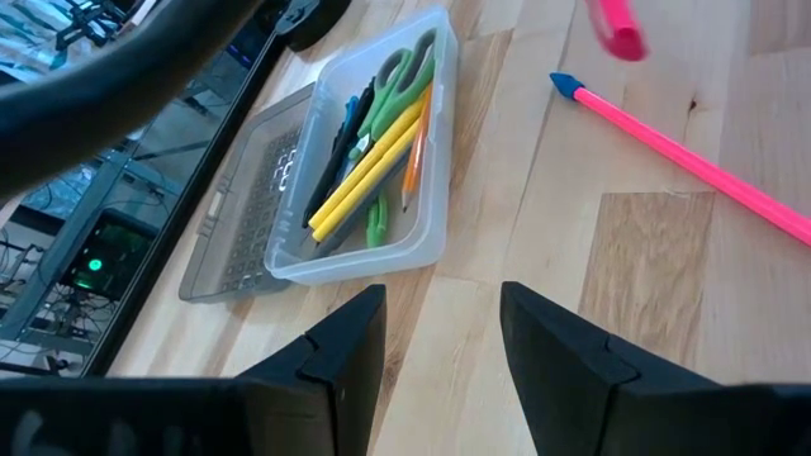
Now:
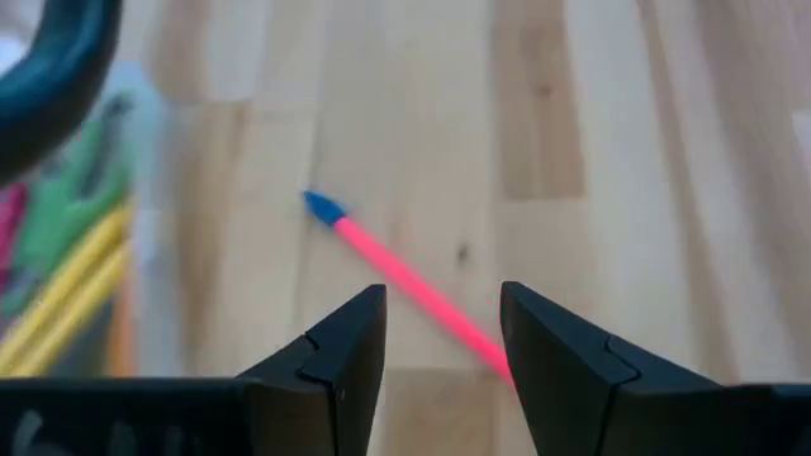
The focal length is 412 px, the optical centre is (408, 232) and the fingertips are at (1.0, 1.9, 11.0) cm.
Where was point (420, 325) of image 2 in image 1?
[644, 162]
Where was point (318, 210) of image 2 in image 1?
[560, 86]
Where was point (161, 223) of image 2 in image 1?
[447, 95]
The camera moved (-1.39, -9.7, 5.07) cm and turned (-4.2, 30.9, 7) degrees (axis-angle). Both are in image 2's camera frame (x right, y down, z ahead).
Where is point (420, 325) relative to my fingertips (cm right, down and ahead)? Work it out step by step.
Match in image 1: (644, 162)
Lens distortion: small
With the camera's turn undone = (644, 162) rotated by (4.2, -30.9, -7) degrees = (392, 129)
Parallax in y = 129 - 325 = -196 px
Pixels from centre = 129 - 232 = -103 px
Depth = (focal length × move down - pixels from centre × move ahead) / parallax = (412 × (-9.7) - (-103) × 5.07) / (-196) = (-3996.4 - (-522.21)) / (-196) = -3474.19 / (-196) = 17.7 cm
Right of the camera = (x - centre x) × depth / focal length = (420 - 408) × 17.7 / 412 = 0.5 cm
Down from the camera = (y - centre y) × depth / focal length = (325 - 232) × 17.7 / 412 = 4.0 cm
Offset = (right, down, depth) - fingertips = (0.5, 4.0, 17.7) - (1.0, 1.9, 11.0) = (-0.5, 2.1, 6.7) cm
Would closing now pinch that exact spot? no
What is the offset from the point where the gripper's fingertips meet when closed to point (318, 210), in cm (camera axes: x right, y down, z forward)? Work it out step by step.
Match in image 1: (560, 86)
Lens distortion: small
With the camera's turn undone = (560, 86) rotated by (4.2, -30.9, -7) degrees = (311, 53)
Parallax in y = 53 - 210 = -157 px
Pixels from centre = 53 - 232 = -179 px
Depth = (focal length × move down - pixels from centre × move ahead) / parallax = (412 × (-9.7) - (-179) × 5.07) / (-157) = (-3996.4 - (-907.53)) / (-157) = -3088.87 / (-157) = 19.7 cm
Right of the camera = (x - centre x) × depth / focal length = (318 - 408) × 19.7 / 412 = -4.3 cm
Down from the camera = (y - centre y) × depth / focal length = (210 - 232) × 19.7 / 412 = -1.1 cm
Offset = (right, down, depth) - fingertips = (-4.3, -1.1, 19.7) - (1.0, 1.9, 11.0) = (-5.3, -3.0, 8.7) cm
Would closing now pinch that exact spot? no
